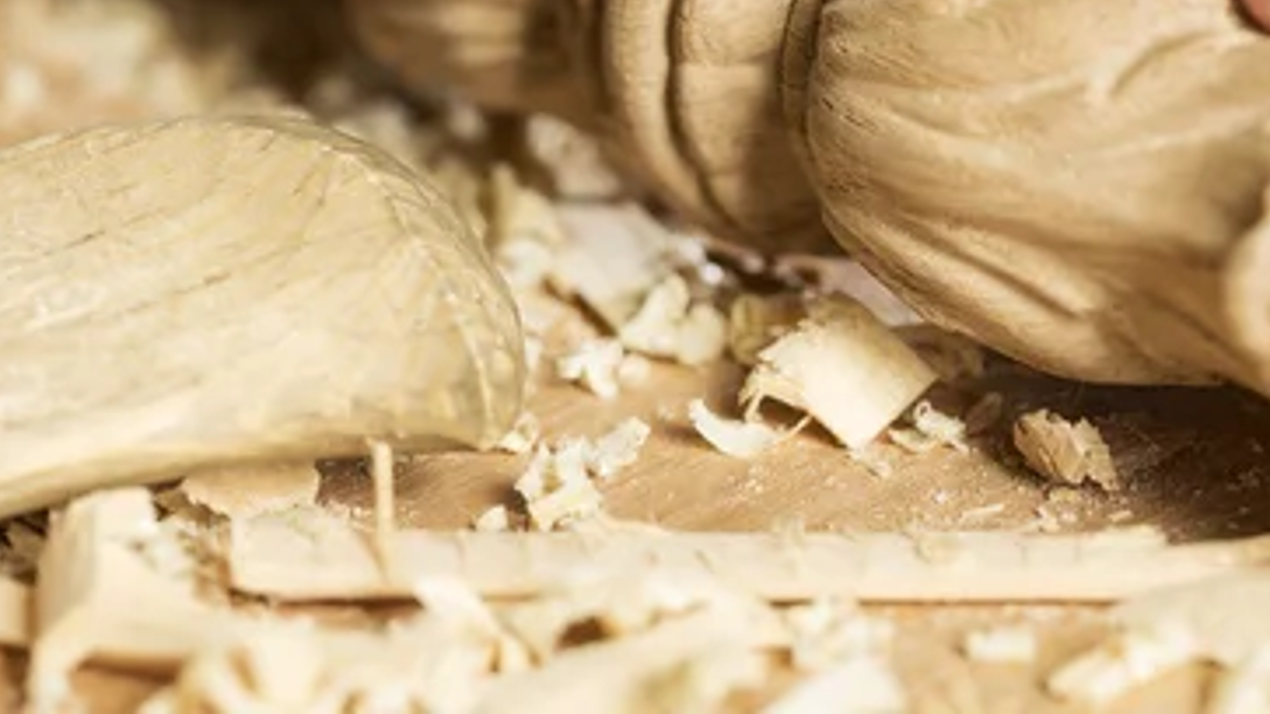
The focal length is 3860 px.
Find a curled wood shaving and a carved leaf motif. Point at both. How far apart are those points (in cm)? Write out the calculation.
Curled wood shaving: pixel (841, 372), depth ≈ 29.0 cm
Carved leaf motif: pixel (1058, 113), depth ≈ 26.5 cm
Difference across the image ≈ 2.5 cm
Depth difference = 29.0 − 26.5 = 2.5 cm
Distance = √(difference across the image² + depth difference²) = √(2.5² + 2.5²) = 3.5 cm
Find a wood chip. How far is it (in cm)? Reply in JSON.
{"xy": [722, 554], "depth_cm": 27.0}
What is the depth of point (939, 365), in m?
0.295
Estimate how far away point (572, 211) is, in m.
0.329
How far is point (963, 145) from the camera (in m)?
0.269
